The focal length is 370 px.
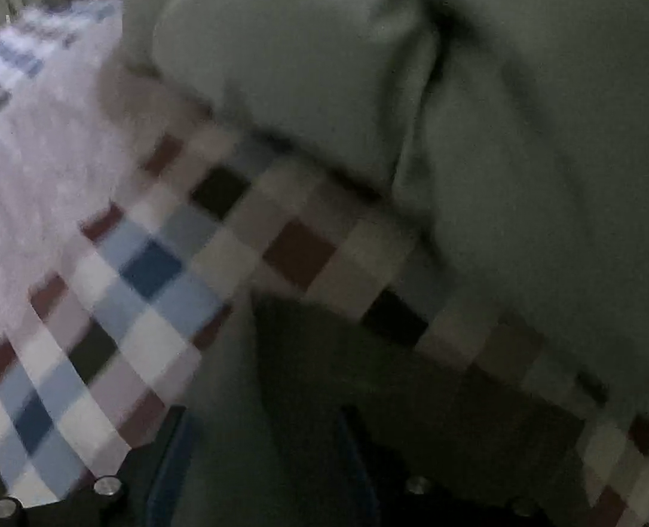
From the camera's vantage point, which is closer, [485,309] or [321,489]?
[321,489]

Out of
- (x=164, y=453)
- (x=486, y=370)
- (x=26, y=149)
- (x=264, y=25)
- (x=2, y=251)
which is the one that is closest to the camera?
(x=164, y=453)

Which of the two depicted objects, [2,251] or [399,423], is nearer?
[399,423]

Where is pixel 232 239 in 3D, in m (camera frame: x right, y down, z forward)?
(-0.041, -0.011, 0.162)

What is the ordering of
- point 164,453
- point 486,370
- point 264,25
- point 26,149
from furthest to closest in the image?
point 26,149, point 486,370, point 264,25, point 164,453

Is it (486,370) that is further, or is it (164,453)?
(486,370)

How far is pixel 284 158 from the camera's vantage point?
0.177 metres

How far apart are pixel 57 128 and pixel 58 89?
6.6 cm

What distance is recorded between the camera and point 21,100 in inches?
9.45

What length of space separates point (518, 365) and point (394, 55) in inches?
4.99

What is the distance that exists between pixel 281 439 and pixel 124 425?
0.069m

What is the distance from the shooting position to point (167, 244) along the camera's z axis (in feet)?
0.531

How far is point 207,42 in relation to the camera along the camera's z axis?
0.128 meters

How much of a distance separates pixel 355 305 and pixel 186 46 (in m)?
0.137

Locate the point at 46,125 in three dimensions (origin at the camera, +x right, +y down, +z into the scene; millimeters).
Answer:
(-209, -122, 216)

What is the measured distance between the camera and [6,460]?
0.366 feet

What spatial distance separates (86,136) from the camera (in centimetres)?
20.3

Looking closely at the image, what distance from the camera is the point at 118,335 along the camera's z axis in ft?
0.470

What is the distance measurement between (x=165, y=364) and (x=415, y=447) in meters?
0.105

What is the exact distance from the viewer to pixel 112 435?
0.124 metres

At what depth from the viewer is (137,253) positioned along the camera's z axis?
0.527 ft

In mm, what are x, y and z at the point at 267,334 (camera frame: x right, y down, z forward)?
(-23, 28, 145)

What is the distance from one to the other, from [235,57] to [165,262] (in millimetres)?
96
